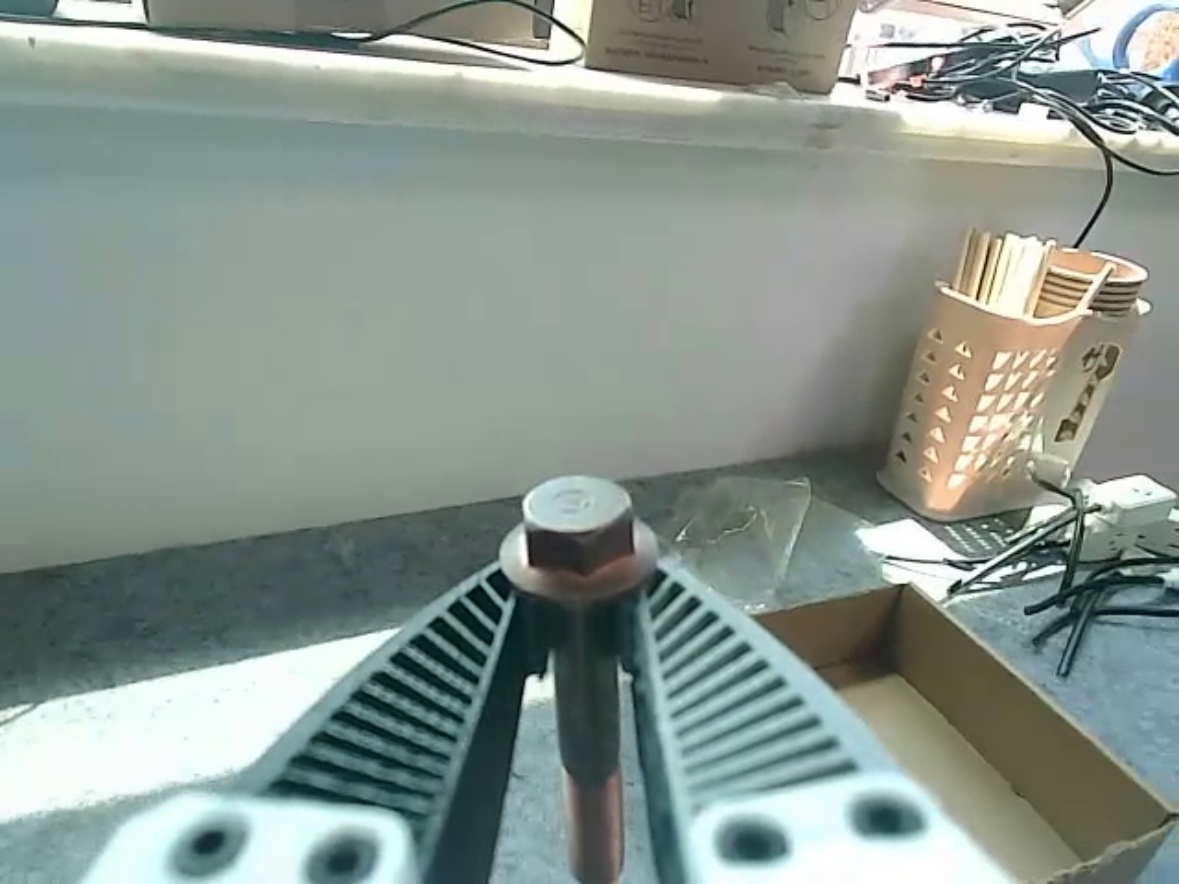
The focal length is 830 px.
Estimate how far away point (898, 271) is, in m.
0.621
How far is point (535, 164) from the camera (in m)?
0.462
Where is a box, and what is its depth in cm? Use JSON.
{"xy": [747, 41], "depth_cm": 51.2}
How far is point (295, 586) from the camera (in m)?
0.453
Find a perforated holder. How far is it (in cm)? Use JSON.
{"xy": [997, 382], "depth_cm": 55.1}
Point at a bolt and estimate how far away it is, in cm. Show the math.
Position in the image: (579, 520)
Endpoints: (524, 526), (632, 526)
Size in the image = 632 − 524 = 108 px
Physical size ≈ 1.4 cm
Distance from the camera = focal length × physical size ÷ size in the image = 830 × 1.4 ÷ 108 = 10.8 cm
